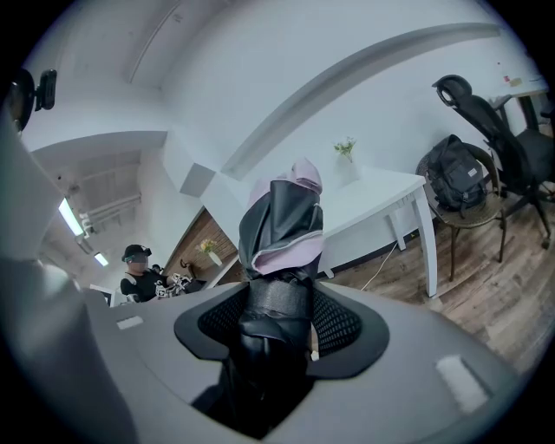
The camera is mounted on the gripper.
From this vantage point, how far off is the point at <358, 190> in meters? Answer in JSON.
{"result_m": 0.639}
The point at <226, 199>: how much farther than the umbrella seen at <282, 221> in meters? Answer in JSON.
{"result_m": 0.996}
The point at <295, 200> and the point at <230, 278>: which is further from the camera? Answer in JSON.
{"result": "point at <230, 278>"}
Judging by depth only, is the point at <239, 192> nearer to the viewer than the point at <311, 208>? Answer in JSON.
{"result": false}
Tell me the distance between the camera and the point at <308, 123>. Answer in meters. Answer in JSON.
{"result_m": 0.815}
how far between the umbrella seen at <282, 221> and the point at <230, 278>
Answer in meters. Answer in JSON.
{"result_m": 2.216}
